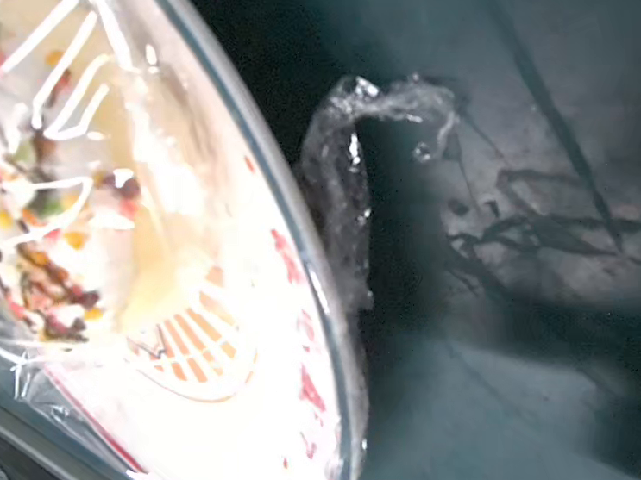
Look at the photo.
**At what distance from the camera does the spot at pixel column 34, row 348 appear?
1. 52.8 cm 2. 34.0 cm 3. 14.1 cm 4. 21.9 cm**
3

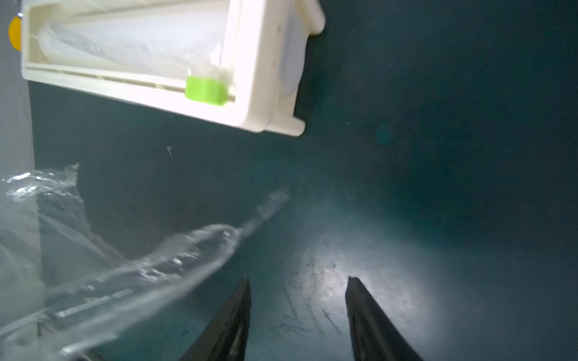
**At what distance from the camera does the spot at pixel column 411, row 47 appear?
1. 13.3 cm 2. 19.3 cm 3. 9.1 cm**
1

